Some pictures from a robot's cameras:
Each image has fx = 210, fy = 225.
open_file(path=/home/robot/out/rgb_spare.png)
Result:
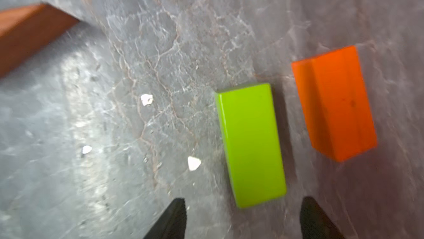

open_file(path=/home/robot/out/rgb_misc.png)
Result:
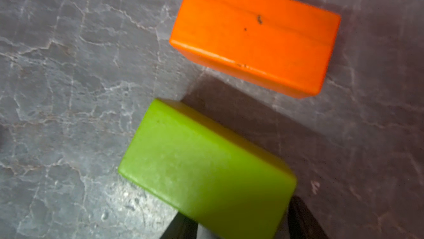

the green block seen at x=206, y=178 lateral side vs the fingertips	left
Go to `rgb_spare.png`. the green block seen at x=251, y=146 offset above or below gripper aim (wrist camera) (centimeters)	up: 1.0
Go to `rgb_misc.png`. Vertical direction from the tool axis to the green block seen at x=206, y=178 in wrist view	up
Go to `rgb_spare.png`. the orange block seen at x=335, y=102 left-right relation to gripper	right
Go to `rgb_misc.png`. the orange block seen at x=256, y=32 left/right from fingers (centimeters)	right: 0.5
